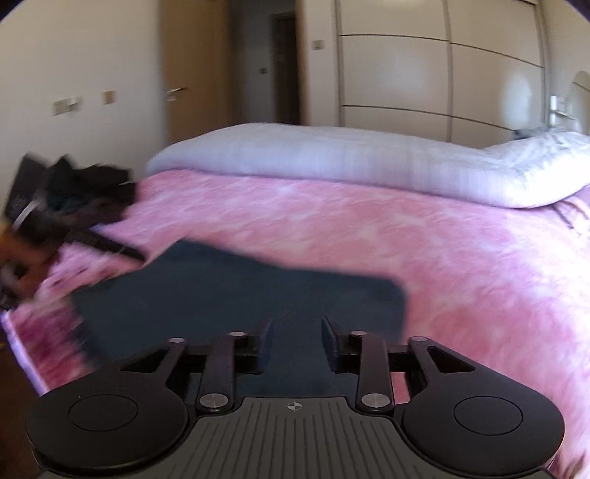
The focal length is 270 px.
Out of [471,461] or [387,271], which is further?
[387,271]

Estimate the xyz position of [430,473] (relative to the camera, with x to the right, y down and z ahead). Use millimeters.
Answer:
(26, 39, 33)

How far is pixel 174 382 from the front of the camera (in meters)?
0.068

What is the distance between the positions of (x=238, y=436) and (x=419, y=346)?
0.065m

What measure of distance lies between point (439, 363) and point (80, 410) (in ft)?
0.328

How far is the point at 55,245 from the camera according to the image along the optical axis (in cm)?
25.9

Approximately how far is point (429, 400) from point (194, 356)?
0.070 m

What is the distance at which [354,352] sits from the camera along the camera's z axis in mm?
94

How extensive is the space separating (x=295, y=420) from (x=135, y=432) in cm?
3.4

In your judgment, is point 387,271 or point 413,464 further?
point 387,271

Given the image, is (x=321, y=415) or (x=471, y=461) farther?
(x=321, y=415)

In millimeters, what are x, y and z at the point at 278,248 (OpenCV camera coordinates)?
(-14, -14, 426)

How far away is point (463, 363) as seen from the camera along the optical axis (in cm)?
6.7

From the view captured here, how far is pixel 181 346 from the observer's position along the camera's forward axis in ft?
0.276

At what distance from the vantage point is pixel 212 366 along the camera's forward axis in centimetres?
7.3

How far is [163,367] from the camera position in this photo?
68mm

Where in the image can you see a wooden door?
[192, 70]

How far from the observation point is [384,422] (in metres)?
0.048
